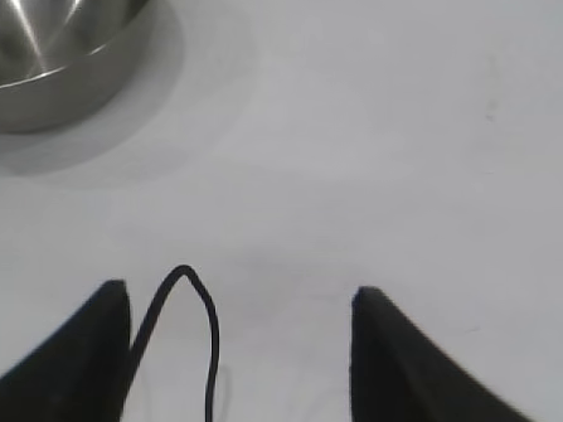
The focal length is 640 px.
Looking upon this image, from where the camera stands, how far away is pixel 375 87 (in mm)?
401

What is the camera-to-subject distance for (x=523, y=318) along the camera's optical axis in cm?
32.6

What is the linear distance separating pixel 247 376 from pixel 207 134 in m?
0.146

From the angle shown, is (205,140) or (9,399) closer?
(9,399)

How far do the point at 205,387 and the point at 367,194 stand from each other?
134mm

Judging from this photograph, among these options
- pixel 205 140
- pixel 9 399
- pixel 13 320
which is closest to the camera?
pixel 9 399

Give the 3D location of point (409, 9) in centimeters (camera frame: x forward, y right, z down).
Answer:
(43.5, 8.7, -13.7)

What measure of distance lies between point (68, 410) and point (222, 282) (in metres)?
0.253

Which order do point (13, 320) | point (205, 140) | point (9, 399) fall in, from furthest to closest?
point (205, 140) > point (13, 320) > point (9, 399)

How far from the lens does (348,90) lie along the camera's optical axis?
0.400 m

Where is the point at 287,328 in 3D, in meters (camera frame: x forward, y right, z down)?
(0.323, 0.003, 0.057)

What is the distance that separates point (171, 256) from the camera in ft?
1.126

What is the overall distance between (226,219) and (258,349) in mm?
74

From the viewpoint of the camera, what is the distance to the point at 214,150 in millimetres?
378

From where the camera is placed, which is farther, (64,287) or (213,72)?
(213,72)

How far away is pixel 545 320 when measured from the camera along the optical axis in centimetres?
32.5

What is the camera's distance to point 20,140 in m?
0.383

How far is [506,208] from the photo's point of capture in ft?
1.170

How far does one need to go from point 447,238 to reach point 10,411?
295mm

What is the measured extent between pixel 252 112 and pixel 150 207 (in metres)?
0.087

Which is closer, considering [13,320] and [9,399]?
[9,399]

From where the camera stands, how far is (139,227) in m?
0.352

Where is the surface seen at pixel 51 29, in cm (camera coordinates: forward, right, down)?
(42.3, -15.5, -12.2)
